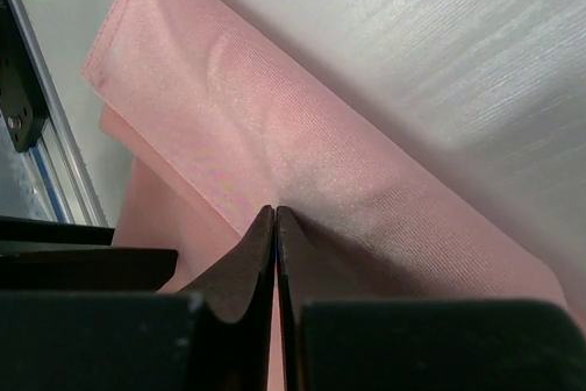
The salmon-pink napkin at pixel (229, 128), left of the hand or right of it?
For the salmon-pink napkin at pixel (229, 128), it's left.
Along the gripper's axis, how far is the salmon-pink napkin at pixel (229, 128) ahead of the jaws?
I'd say 2.4 cm.
